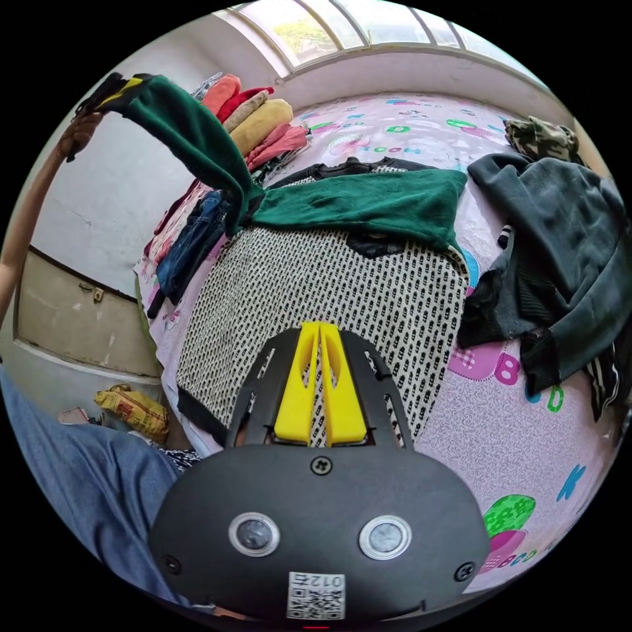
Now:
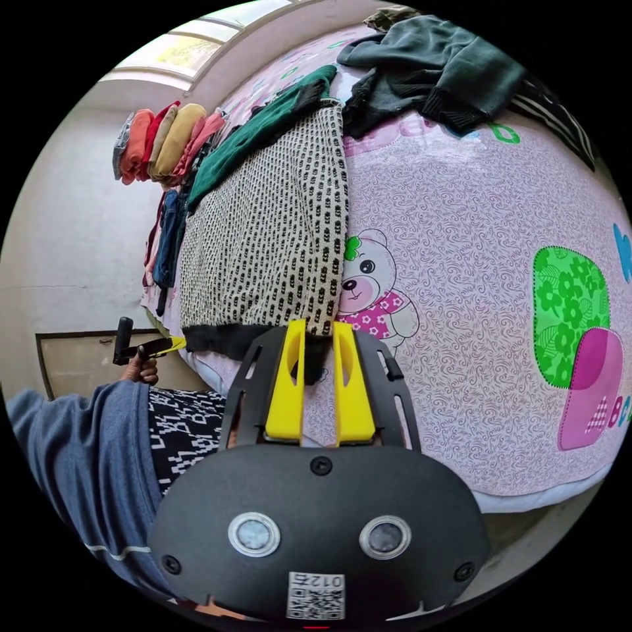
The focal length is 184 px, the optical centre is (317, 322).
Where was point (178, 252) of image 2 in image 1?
[196, 268]
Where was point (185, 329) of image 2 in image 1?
[183, 390]
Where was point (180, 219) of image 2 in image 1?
[211, 230]
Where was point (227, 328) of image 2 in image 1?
hidden
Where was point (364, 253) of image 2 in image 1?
hidden
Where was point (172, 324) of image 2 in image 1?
[163, 347]
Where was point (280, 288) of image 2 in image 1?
hidden
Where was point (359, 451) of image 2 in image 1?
on the gripper
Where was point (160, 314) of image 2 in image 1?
[150, 316]
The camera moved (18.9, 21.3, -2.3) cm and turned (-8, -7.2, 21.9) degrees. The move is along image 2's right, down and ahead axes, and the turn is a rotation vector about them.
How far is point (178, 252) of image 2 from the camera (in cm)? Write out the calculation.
Same point in image 1: (196, 268)
Lens distortion: too large to triangulate
Depth by eye: about 68.6 cm
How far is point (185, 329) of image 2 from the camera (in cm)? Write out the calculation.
Same point in image 1: (183, 390)
Lens distortion: too large to triangulate
Depth by eye: about 49.1 cm
